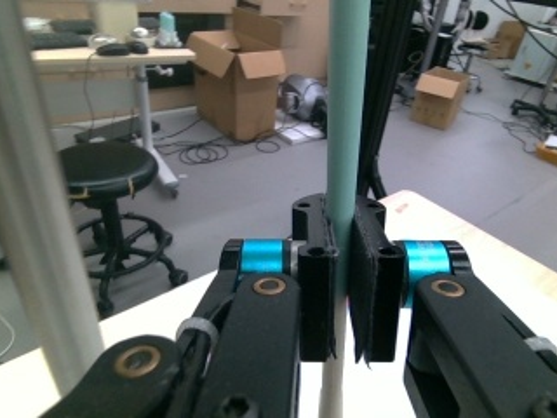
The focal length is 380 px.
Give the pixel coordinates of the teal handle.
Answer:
[348,103]

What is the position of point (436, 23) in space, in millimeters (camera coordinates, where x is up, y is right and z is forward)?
(1573, 1337, 3120)

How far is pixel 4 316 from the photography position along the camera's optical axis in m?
1.157

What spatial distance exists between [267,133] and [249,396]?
2.406 m

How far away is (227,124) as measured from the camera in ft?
7.612

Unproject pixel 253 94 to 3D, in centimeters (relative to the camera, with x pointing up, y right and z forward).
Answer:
(65.5, -14.2, 218.2)

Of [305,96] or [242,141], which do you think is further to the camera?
[305,96]

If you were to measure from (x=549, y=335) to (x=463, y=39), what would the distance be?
3914 mm

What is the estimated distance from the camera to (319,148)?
91.90 inches

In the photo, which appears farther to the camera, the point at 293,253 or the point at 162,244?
the point at 162,244

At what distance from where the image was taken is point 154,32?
1.572 m

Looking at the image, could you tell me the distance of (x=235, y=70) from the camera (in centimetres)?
204.7

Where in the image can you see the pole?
(7, 173)

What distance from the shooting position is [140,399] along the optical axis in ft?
0.161

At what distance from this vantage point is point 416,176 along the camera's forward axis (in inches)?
84.99

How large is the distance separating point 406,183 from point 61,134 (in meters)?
1.840

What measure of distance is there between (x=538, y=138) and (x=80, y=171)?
3.182 metres

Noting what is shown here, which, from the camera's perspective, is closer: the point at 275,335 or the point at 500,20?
the point at 275,335

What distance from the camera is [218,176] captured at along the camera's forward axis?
1.952 metres
